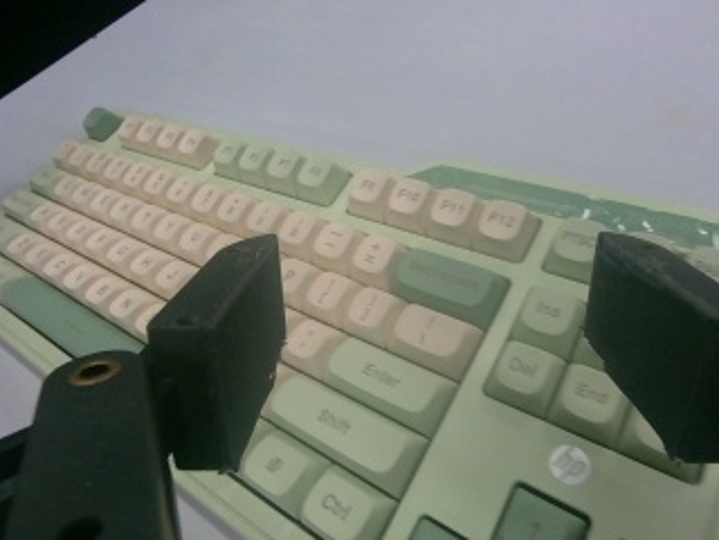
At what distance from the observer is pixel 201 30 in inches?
17.92

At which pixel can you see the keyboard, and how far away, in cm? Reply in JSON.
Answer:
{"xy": [376, 280], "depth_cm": 17.1}

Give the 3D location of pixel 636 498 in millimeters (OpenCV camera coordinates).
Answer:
(67, 55, 111)

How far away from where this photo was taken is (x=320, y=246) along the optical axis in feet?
0.609

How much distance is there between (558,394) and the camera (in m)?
0.128

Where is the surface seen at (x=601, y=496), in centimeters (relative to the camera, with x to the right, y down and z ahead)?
(5.9, 5.6, 11.5)

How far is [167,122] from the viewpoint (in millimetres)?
276

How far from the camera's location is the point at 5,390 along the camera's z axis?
24.0cm

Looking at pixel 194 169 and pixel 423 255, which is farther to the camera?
pixel 194 169

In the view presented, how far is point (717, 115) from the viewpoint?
208mm

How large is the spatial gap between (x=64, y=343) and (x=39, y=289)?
4.3 cm

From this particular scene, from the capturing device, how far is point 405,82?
0.994ft

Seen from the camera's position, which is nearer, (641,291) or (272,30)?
(641,291)

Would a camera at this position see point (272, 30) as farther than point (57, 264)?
Yes

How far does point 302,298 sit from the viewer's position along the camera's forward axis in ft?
0.588

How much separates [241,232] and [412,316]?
0.305ft

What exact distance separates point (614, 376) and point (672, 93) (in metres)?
0.200

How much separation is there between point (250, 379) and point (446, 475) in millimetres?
70
